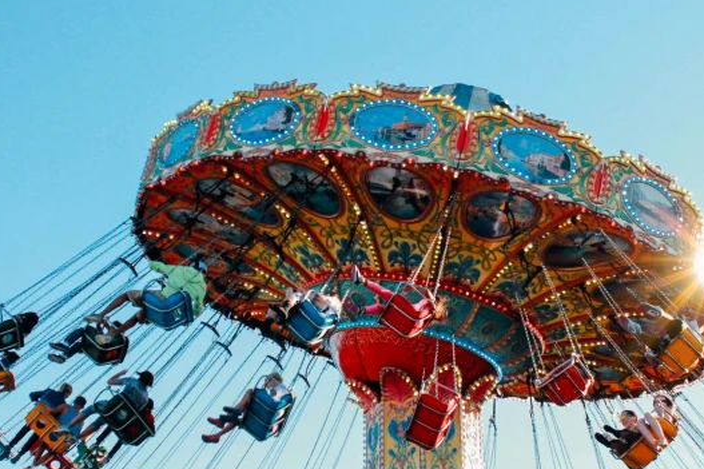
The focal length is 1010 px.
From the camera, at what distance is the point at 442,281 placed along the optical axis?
1239 cm

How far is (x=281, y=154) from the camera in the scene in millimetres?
10953

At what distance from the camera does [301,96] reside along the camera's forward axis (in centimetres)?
1125

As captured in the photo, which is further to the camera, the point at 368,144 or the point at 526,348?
the point at 526,348

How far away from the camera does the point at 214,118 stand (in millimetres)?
11592

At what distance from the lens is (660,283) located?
1228cm

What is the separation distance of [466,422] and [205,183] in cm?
435

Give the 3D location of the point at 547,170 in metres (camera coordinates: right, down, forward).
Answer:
(2.12, -0.70, 10.91)

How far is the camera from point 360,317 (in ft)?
40.7

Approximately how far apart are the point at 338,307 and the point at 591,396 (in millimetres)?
6876

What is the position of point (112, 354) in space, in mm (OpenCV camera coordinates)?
(-2496, 1255, 10615)

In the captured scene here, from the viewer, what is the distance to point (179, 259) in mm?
14172

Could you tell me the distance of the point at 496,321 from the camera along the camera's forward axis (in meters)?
12.6

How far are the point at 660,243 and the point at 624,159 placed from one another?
104cm

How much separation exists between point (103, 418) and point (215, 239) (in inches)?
144

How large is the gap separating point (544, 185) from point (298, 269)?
3.67 m

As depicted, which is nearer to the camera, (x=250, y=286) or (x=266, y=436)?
(x=266, y=436)

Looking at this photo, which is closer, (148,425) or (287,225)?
(148,425)

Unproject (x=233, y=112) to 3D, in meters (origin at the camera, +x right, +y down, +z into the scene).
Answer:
(-1.35, -1.38, 11.48)

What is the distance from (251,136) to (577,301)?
4.89 meters

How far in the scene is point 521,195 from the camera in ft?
35.8
